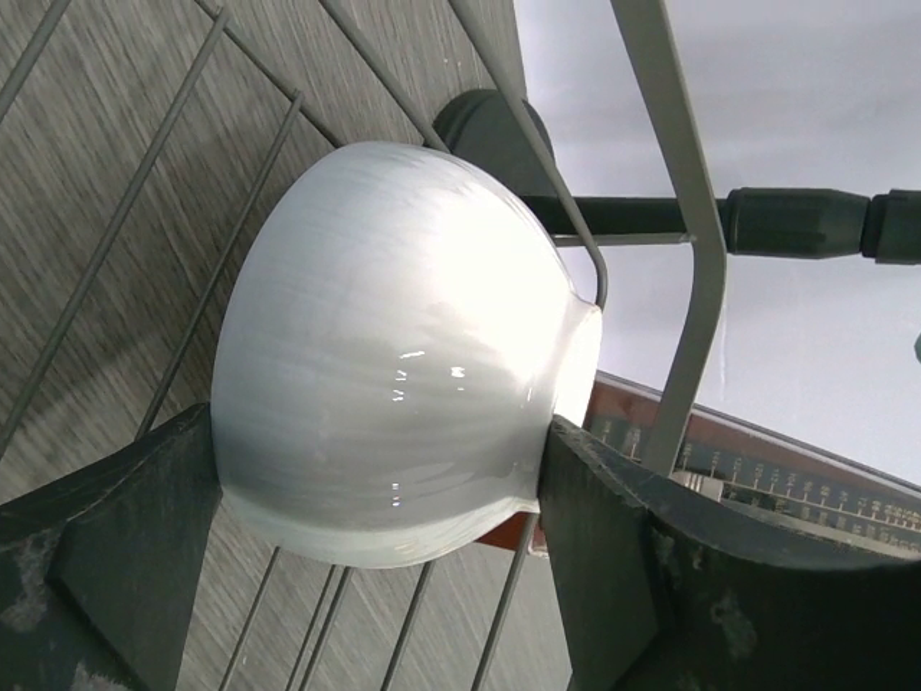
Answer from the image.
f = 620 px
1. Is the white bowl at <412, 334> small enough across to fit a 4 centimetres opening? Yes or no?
no
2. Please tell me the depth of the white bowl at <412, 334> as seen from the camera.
12 centimetres
